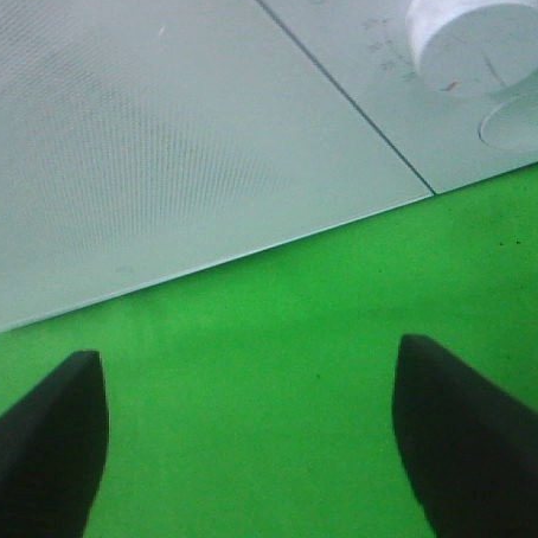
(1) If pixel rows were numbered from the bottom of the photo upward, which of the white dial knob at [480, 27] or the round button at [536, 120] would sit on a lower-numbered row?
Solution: The round button
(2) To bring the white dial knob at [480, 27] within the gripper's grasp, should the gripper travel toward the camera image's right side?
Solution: Yes
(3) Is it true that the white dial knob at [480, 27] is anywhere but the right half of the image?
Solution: No
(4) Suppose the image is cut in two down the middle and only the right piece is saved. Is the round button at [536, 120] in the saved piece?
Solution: Yes
